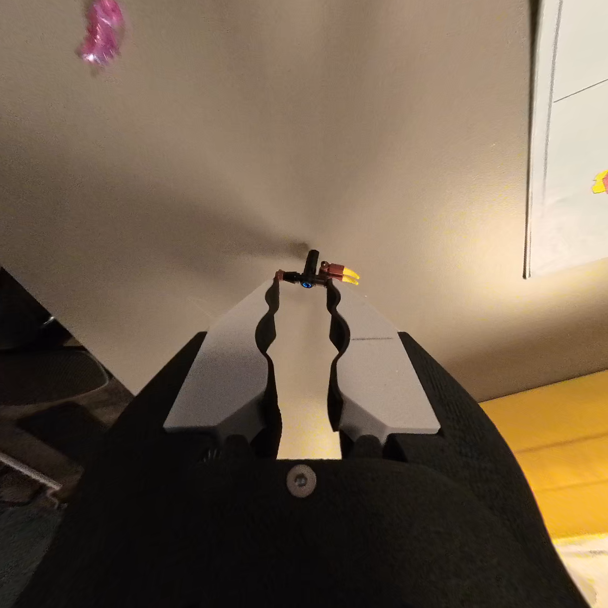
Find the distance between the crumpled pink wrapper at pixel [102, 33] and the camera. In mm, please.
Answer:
112
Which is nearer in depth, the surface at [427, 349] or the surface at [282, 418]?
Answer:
surface at [427, 349]
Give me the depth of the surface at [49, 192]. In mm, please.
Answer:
154
